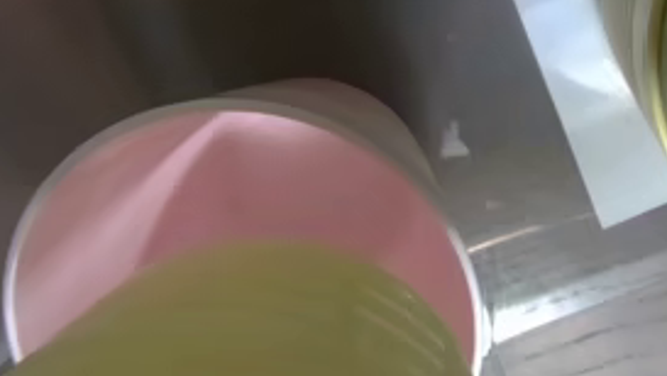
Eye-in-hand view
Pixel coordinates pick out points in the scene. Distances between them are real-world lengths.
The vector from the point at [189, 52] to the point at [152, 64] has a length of 1.0cm.
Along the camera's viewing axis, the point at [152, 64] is 21.7cm out.
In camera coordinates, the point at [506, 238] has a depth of 22.1cm.
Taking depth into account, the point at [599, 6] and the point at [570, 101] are 2.6cm apart.
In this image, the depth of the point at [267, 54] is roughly 21.2cm.
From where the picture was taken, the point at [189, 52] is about 21.5cm away.
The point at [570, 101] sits 20.5cm from the camera.
